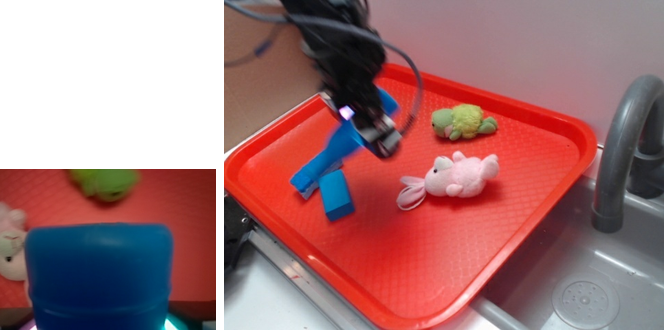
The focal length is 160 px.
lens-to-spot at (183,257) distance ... 6.7 inches
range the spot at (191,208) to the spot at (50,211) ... 6.0 inches
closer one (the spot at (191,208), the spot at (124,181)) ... the spot at (124,181)
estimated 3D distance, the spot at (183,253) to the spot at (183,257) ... 0.2 inches
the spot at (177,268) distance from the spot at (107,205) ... 3.9 inches
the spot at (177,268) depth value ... 6.5 inches
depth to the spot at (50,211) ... 6.0 inches
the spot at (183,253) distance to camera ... 6.7 inches
